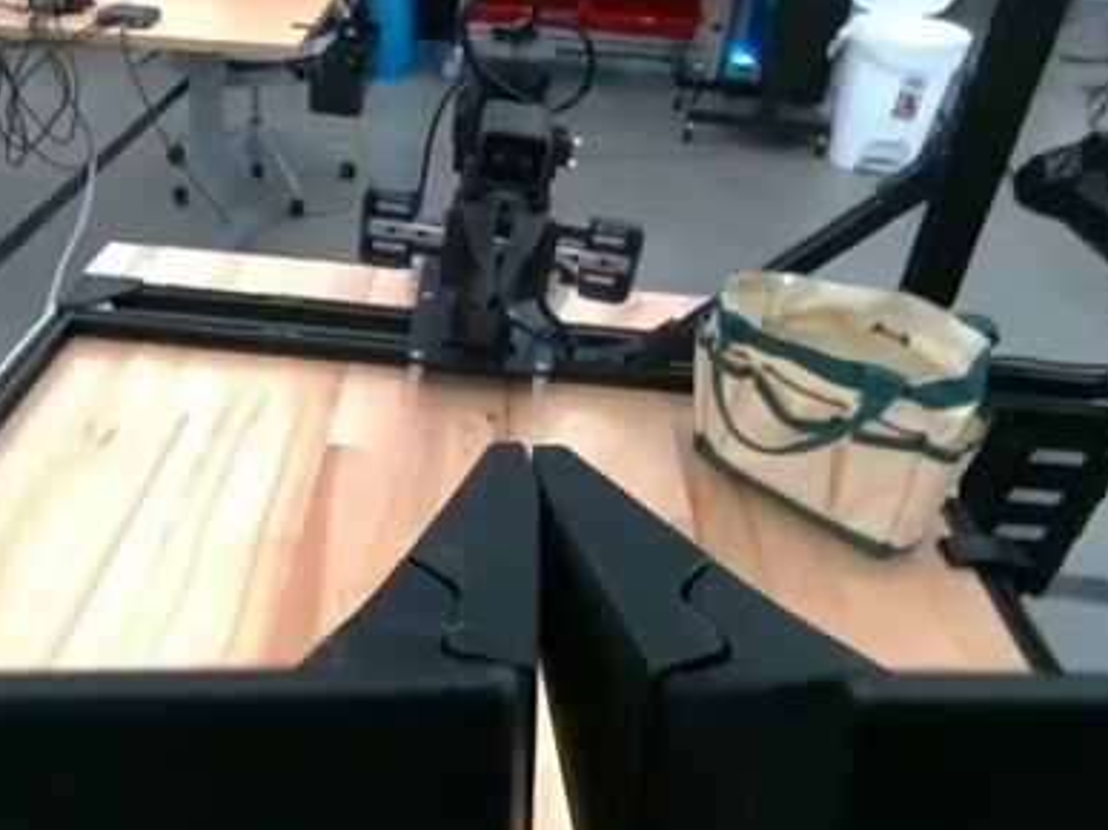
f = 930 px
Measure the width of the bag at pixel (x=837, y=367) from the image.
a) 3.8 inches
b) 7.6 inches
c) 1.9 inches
b)
